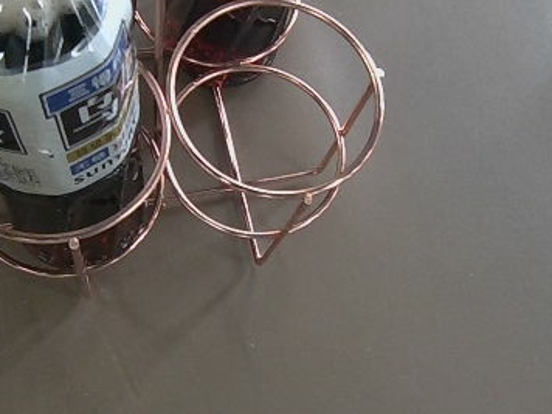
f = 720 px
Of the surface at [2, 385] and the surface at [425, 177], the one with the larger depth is the surface at [425, 177].
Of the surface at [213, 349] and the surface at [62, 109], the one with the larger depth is the surface at [213, 349].
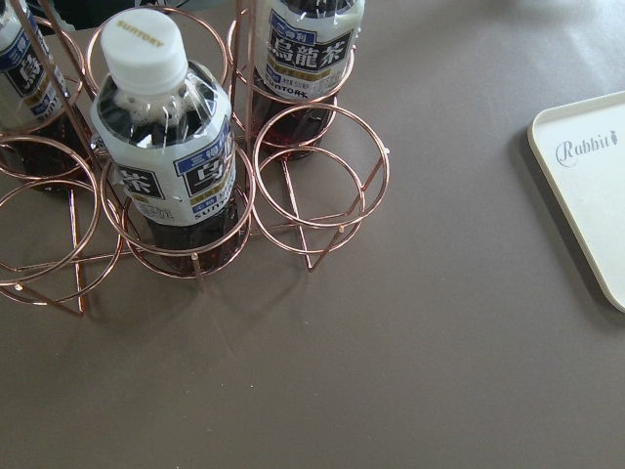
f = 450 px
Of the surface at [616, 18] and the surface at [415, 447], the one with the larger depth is the surface at [616, 18].
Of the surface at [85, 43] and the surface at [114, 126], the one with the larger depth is the surface at [85, 43].
